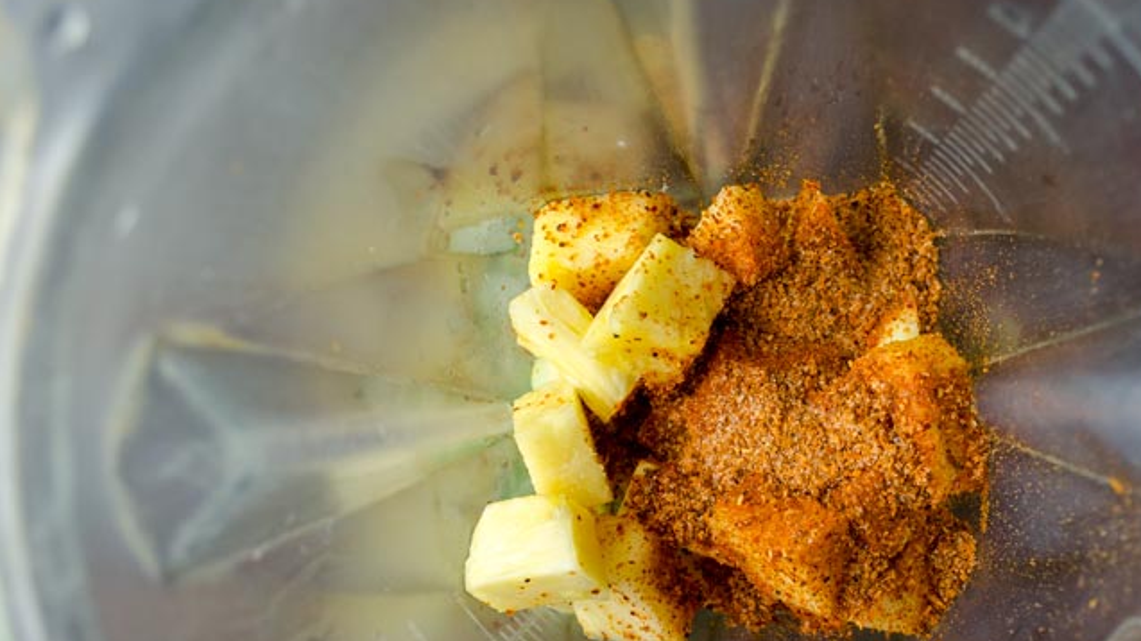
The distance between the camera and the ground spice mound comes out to 295 millimetres.
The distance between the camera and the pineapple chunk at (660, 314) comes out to 289 millimetres.
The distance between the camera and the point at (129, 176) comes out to 235 millimetres.
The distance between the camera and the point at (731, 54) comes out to 298 millimetres.
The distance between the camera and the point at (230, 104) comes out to 245 millimetres.
